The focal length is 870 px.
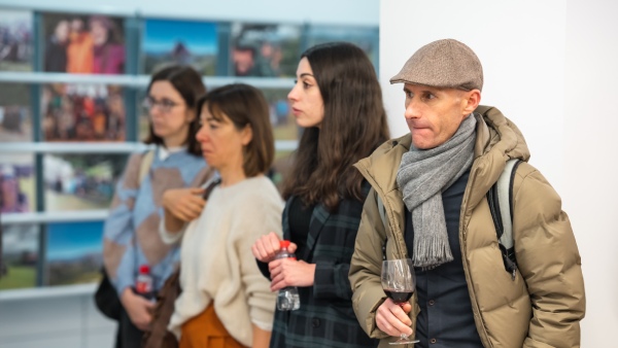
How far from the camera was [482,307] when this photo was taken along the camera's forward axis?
2086 millimetres

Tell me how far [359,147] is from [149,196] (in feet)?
5.19

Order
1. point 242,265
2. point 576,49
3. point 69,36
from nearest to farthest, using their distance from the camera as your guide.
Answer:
point 576,49, point 242,265, point 69,36

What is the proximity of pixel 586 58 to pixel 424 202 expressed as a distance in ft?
2.43

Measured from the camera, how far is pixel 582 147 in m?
2.54

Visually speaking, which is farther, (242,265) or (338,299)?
(242,265)

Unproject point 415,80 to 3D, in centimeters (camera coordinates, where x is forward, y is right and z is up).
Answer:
(213, 26, 23)

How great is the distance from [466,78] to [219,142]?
5.15 feet

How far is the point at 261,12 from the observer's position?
19.5ft

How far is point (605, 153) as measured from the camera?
2592mm

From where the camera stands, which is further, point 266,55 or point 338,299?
point 266,55

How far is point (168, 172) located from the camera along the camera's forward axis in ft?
13.5

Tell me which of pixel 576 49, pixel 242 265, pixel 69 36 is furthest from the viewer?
pixel 69 36

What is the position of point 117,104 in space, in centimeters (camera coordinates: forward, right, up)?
(558, -123, 45)

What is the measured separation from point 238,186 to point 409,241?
1346 millimetres

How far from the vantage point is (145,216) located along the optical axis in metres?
4.12

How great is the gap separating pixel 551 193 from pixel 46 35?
13.5ft

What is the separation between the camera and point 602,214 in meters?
2.58

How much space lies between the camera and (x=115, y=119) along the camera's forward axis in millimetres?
5590

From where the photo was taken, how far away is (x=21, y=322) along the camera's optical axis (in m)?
5.70

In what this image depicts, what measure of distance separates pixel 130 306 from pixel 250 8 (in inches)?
103

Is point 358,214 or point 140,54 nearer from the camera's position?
point 358,214

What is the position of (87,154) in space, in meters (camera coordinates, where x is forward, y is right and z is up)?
(5.61, -1.43, 0.12)
